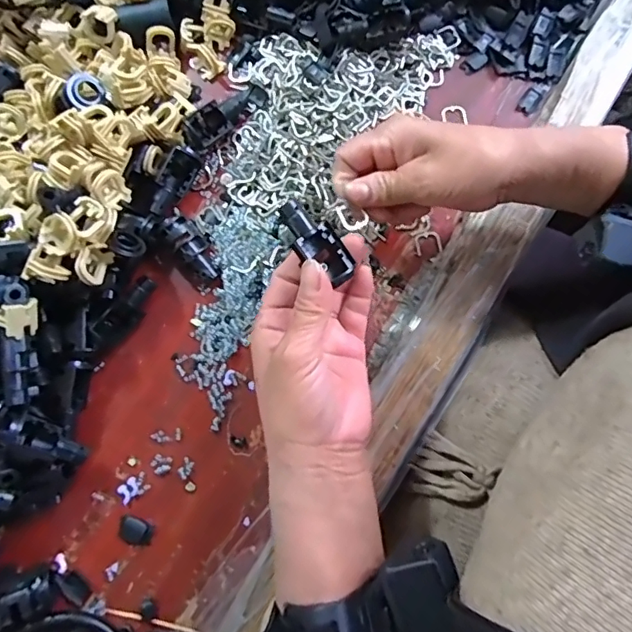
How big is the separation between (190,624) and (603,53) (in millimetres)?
497

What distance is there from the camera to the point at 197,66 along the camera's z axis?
38.0cm

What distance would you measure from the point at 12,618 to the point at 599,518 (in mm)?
334

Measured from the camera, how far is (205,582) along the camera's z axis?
358 mm

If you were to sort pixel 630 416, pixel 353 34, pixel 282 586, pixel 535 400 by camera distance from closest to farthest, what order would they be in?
pixel 630 416
pixel 282 586
pixel 535 400
pixel 353 34

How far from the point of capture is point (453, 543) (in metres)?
0.32

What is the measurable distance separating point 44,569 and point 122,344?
0.477ft

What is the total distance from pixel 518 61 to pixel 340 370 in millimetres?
287

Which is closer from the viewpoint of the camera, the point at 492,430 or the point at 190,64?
the point at 492,430

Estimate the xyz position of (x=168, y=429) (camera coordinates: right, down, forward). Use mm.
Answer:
(-101, 74, 361)

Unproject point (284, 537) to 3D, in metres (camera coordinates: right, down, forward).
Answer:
(-0.015, 0.104, 0.262)

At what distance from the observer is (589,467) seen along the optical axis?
0.637ft

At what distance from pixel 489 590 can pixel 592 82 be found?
0.35 m

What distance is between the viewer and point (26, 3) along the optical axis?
0.35 metres

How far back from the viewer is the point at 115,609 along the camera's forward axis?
355mm

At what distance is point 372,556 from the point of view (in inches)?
10.66

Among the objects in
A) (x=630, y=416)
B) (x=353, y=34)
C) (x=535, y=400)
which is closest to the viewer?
(x=630, y=416)

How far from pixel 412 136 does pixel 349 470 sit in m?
0.18

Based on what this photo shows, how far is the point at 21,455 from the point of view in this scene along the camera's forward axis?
12.75 inches

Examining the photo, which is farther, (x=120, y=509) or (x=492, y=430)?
(x=120, y=509)

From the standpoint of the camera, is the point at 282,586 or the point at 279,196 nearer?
the point at 282,586

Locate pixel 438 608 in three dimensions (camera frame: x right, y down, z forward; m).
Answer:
(0.053, 0.124, 0.240)

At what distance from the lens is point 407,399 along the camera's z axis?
1.145 feet
